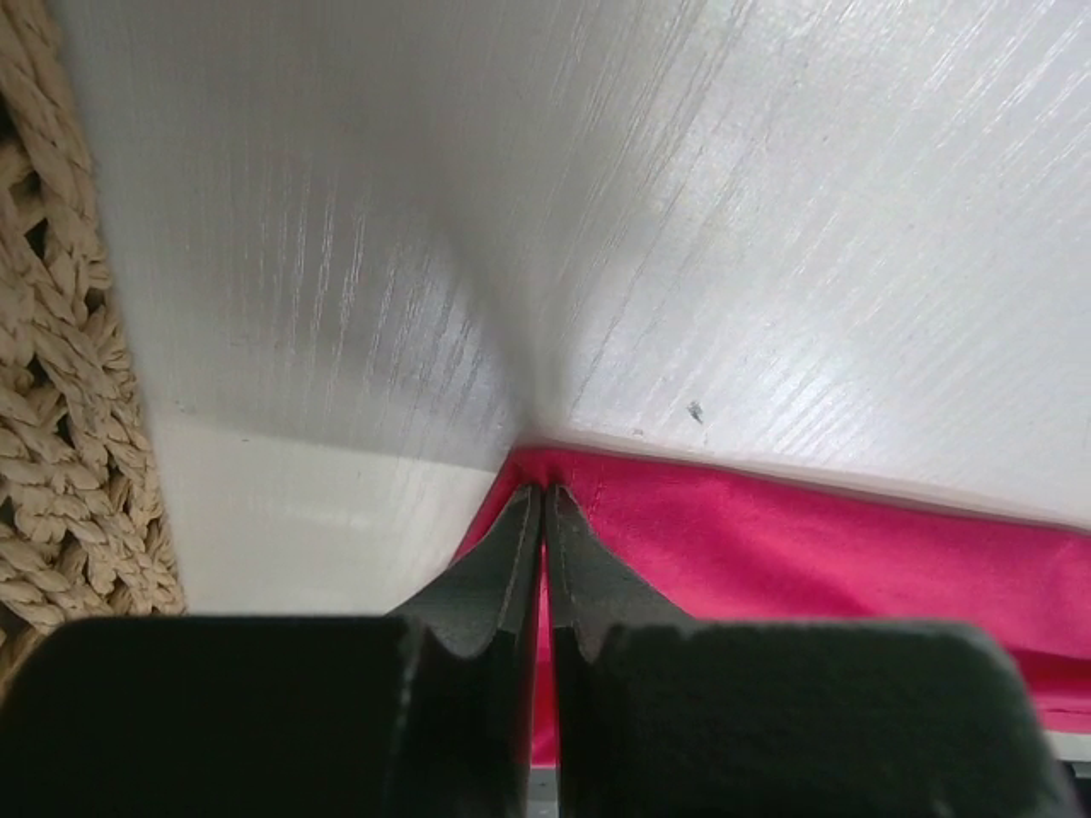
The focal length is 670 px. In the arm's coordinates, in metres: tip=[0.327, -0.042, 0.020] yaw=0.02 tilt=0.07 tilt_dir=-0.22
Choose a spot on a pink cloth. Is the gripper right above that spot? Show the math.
Pink cloth: pixel (737, 546)
Where the gripper would land: (540, 471)
Offset right in the image ≈ 0.049 m
Offset up in the image ≈ -0.025 m
Image right, in the arm's axes = (cos(yaw), sin(yaw)) = (cos(0.02), sin(0.02)) = (1.000, 0.020)
Image up, in the arm's axes = (-sin(yaw), cos(yaw)) = (-0.020, 1.000)
Move = offset right × image right + offset up × image up = 0.049 × (1.000, 0.020) + (-0.025) × (-0.020, 1.000) = (0.050, -0.024) m
New position = tip + move = (0.327, -0.042) + (0.050, -0.024) = (0.377, -0.066) m
Distance to move = √(0.050² + (-0.024)²) = 0.055 m
Lined up (within 0.02 m)? 0.055 ≥ 0.02, so no
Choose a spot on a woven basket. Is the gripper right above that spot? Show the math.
Woven basket: pixel (86, 537)
Where the gripper would land: (540, 471)
Offset right in the image ≈ -0.078 m
Offset up in the image ≈ 0.029 m, after correcting for the viewing angle (in raw pixels, the point is below the landing spot)
Image right, in the arm's axes = (cos(yaw), sin(yaw)) = (cos(0.02), sin(0.02)) = (1.000, 0.020)
Image up, in the arm's axes = (-sin(yaw), cos(yaw)) = (-0.020, 1.000)
Move = offset right × image right + offset up × image up = -0.078 × (1.000, 0.020) + 0.029 × (-0.020, 1.000) = (-0.079, 0.027) m
New position = tip + move = (0.327, -0.042) + (-0.079, 0.027) = (0.248, -0.015) m
Distance to move = √((-0.079)² + 0.027²) = 0.083 m
Lined up (within 0.02 m)? 0.083 ≥ 0.02, so no
